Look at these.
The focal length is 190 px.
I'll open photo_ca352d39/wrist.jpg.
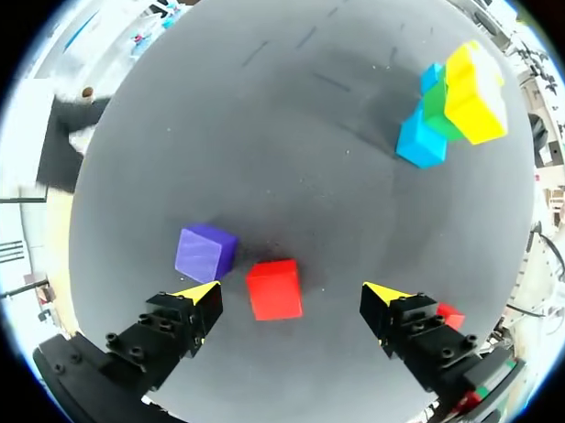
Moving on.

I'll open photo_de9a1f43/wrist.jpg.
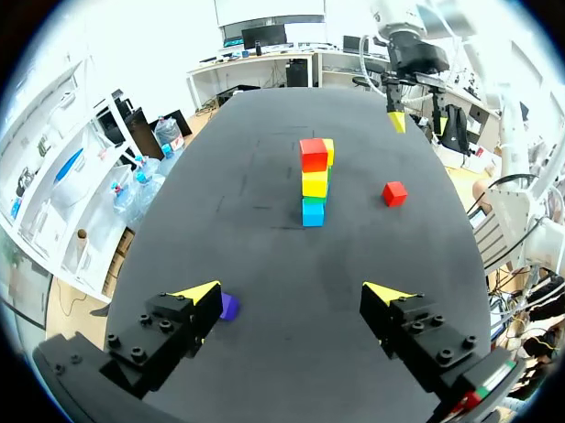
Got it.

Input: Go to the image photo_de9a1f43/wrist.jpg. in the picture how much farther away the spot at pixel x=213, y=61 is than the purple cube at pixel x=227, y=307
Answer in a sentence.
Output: The range offset of the spot at pixel x=213, y=61 beyond the purple cube at pixel x=227, y=307 is 180.1 cm.
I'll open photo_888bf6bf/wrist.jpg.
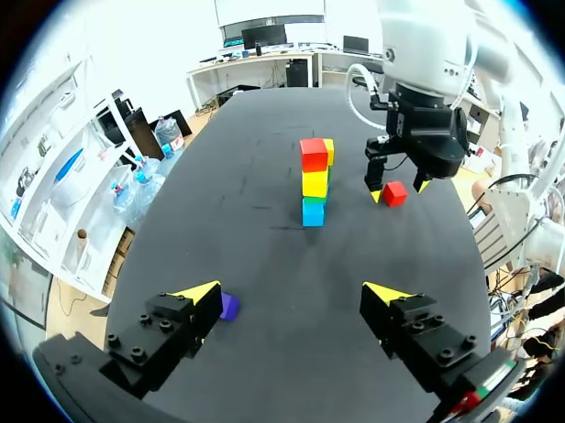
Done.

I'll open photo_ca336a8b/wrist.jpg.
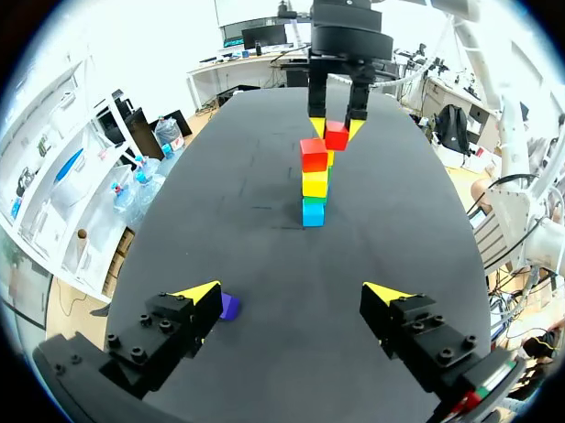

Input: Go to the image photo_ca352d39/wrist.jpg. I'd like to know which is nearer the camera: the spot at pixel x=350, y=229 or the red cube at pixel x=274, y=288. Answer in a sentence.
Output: Between the spot at pixel x=350, y=229 and the red cube at pixel x=274, y=288, the one more in the foreground is the red cube at pixel x=274, y=288.
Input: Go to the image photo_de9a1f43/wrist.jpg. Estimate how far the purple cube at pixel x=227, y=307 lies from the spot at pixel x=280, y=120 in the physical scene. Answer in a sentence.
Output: Measured point to point, the spot at pixel x=280, y=120 and the purple cube at pixel x=227, y=307 are 48.2 cm apart.
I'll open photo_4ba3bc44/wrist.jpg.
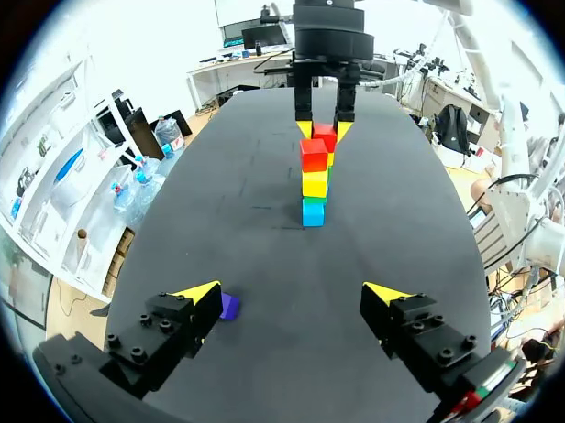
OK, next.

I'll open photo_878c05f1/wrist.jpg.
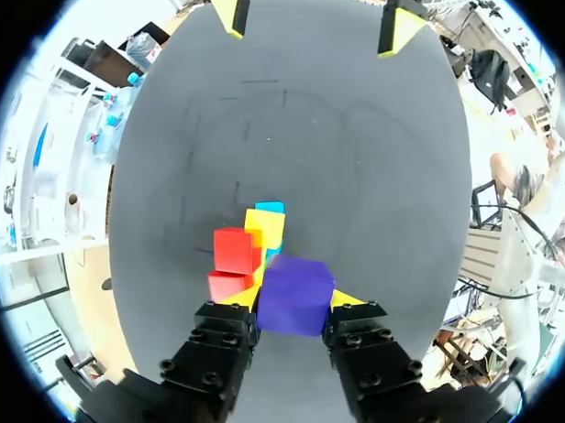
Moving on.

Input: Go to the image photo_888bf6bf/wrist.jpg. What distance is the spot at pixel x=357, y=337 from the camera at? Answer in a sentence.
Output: Measured from the camera, the spot at pixel x=357, y=337 is 18.8 cm away.
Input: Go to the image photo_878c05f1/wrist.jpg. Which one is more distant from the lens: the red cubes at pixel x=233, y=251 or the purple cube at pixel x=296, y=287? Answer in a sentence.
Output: Between the red cubes at pixel x=233, y=251 and the purple cube at pixel x=296, y=287, the object deeper in the scene is the red cubes.
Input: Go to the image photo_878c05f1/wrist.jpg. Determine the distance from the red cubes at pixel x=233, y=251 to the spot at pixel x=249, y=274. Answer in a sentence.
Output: Going straight from the red cubes at pixel x=233, y=251 to the spot at pixel x=249, y=274 covers 2.1 cm.
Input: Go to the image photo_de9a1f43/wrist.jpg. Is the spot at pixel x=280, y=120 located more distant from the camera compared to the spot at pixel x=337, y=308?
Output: Yes.
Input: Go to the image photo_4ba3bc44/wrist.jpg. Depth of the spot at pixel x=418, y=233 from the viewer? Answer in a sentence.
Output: The z-distance from the camera to the spot at pixel x=418, y=233 is 26.0 cm.
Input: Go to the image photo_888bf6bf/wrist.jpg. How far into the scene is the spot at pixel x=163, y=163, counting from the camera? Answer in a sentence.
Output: The range from the camera to the spot at pixel x=163, y=163 is 115.0 cm.
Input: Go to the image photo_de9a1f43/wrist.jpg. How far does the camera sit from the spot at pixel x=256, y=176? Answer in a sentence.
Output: Along the camera's viewing axis, the spot at pixel x=256, y=176 is 36.8 cm out.
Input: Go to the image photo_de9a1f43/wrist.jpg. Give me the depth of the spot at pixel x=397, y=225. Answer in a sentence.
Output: The distance from the camera to the spot at pixel x=397, y=225 is 27.3 cm.
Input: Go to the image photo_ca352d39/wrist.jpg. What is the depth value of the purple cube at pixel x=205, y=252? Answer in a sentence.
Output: The purple cube at pixel x=205, y=252 appears at a camera distance of 10.9 cm.
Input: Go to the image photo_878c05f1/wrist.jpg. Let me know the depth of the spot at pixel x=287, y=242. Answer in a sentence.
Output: The estimated depth of the spot at pixel x=287, y=242 from the camera is 24.7 cm.
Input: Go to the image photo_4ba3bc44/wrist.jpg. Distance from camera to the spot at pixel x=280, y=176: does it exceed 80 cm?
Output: No.
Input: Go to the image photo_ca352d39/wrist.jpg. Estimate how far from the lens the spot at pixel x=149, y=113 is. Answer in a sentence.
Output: The spot at pixel x=149, y=113 appears at a camera distance of 14.1 cm.
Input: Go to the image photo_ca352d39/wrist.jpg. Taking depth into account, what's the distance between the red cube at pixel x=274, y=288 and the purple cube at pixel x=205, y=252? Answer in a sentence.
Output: In the real scene, the red cube at pixel x=274, y=288 and the purple cube at pixel x=205, y=252 are separated by 4.7 cm, point to point.
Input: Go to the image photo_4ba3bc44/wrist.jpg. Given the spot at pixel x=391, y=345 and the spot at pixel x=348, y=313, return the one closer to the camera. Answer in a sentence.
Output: Out of the spot at pixel x=391, y=345 and the spot at pixel x=348, y=313, closest to the camera is the spot at pixel x=391, y=345.
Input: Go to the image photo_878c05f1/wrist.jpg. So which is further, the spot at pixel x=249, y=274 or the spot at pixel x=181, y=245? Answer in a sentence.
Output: As for the spot at pixel x=249, y=274 and the spot at pixel x=181, y=245, the farther away is the spot at pixel x=181, y=245.
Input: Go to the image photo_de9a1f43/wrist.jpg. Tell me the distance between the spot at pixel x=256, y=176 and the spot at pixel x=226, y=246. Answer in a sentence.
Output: The distance separating the spot at pixel x=256, y=176 and the spot at pixel x=226, y=246 is roughly 15.3 cm.
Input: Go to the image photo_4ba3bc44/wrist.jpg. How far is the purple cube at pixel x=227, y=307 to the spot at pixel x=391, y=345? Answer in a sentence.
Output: The purple cube at pixel x=227, y=307 and the spot at pixel x=391, y=345 are 19.0 cm apart.
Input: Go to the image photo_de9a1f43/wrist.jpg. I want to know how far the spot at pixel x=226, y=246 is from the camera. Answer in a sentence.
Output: The spot at pixel x=226, y=246 appears at a camera distance of 28.3 cm.
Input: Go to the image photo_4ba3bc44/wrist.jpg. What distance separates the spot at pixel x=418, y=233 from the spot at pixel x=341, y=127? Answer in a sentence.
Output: The 3D distance between the spot at pixel x=418, y=233 and the spot at pixel x=341, y=127 comes to 21.0 cm.
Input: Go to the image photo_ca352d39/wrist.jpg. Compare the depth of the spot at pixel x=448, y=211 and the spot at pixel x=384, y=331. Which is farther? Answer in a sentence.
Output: Depth comparison of the spot at pixel x=448, y=211 and the spot at pixel x=384, y=331: the farther is the spot at pixel x=448, y=211.
